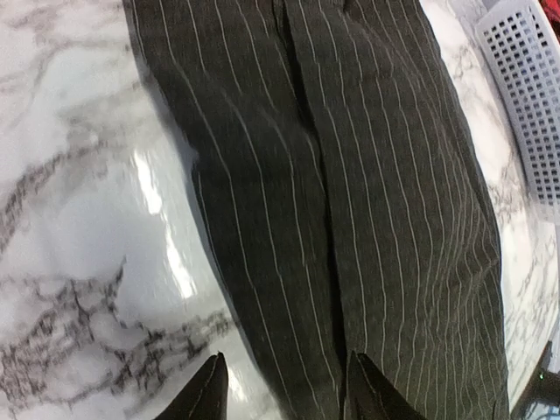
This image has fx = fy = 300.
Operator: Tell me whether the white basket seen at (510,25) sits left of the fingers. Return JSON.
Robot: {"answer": false}
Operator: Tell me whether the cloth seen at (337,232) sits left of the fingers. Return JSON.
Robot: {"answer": false}
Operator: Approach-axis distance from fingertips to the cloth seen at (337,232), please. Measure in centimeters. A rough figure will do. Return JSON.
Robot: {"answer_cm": 6}
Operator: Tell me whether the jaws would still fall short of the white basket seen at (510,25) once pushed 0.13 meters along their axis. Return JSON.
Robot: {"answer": true}
